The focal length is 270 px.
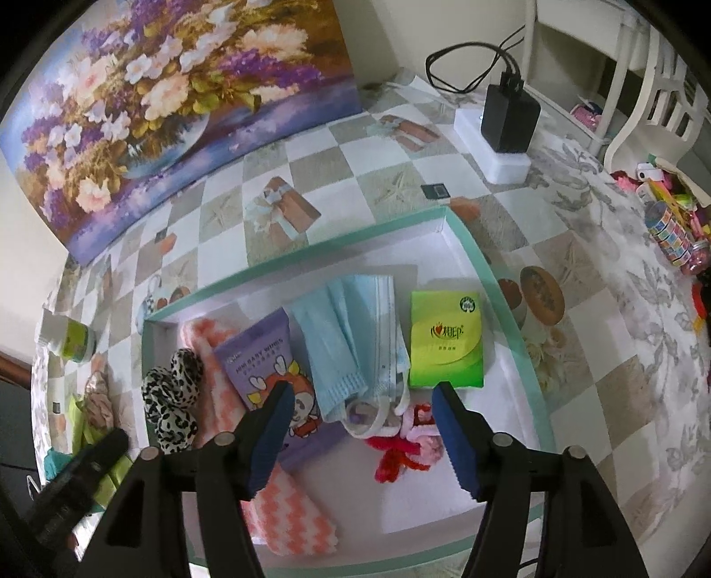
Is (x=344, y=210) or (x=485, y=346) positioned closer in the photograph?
(x=485, y=346)

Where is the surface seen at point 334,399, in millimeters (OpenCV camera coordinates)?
(-14, 47, 144)

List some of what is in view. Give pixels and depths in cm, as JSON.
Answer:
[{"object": "shallow teal-rimmed box", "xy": [489, 275], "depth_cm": 17.3}, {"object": "white block", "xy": [506, 169], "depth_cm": 21.9}, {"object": "leopard scrunchie", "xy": [170, 400], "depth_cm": 15.2}, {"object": "green tissue pack", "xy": [443, 342], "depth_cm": 16.4}, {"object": "purple wipes pack", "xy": [262, 356], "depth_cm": 17.8}]

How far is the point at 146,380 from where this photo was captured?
0.499 feet

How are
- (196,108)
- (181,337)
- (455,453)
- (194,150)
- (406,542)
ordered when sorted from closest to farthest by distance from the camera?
1. (455,453)
2. (406,542)
3. (181,337)
4. (196,108)
5. (194,150)

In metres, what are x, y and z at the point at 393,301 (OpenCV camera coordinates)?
(0.022, -0.008, 0.182)

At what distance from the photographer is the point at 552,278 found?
0.637 ft

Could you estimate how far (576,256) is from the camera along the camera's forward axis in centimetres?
19.6

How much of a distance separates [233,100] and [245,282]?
0.876ft

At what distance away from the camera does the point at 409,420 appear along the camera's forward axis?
0.155 meters

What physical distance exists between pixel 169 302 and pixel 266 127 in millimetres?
262

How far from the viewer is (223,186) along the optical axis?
0.296 metres

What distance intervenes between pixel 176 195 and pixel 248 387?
34.4cm

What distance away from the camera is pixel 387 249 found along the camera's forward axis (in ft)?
0.718

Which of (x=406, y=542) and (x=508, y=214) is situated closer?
(x=406, y=542)

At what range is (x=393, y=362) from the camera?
168 millimetres

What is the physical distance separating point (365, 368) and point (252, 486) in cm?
10.7

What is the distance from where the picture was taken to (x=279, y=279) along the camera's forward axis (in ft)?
0.727
